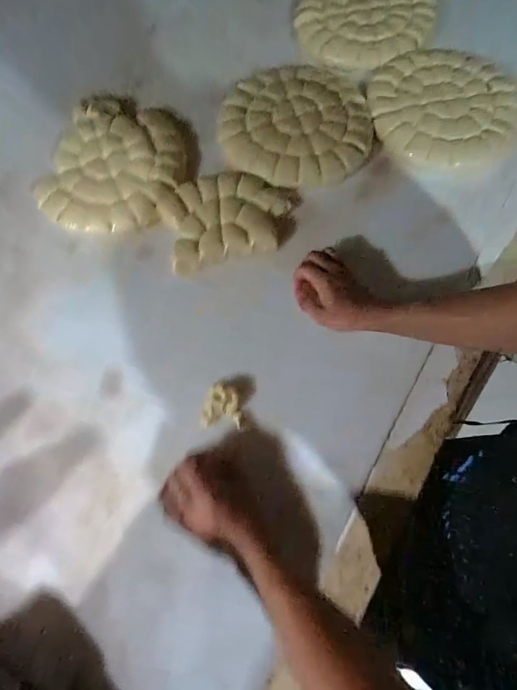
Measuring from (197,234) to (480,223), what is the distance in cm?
51.3

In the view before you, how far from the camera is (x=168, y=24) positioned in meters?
0.976

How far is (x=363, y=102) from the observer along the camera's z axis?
684mm

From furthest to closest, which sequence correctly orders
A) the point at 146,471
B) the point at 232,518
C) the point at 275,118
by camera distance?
the point at 275,118
the point at 146,471
the point at 232,518

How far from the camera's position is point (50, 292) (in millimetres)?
588

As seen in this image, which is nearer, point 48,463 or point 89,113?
point 48,463

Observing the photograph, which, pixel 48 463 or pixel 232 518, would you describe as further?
pixel 48 463

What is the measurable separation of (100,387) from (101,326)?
0.298ft

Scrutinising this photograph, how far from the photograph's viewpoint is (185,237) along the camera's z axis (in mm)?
614

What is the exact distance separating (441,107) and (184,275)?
0.521 meters

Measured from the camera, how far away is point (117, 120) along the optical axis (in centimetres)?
67.2

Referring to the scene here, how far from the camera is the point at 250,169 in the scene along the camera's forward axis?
2.201ft

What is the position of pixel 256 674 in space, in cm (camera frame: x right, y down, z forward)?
(-0.3, 37.4, 44.5)

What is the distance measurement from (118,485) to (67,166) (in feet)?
1.699

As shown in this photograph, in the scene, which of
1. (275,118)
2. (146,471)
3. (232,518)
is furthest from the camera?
(275,118)

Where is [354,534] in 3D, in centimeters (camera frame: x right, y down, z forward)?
(11.9, 23.6, 48.9)

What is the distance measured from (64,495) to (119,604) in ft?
0.479

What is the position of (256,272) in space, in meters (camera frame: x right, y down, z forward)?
(-0.004, -0.114, 0.620)

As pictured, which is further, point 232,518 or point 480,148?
point 480,148

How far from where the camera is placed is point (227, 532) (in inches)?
17.52

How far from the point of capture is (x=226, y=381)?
0.535 metres

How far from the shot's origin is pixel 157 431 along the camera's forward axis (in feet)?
1.763

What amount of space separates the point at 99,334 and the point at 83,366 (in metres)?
0.051
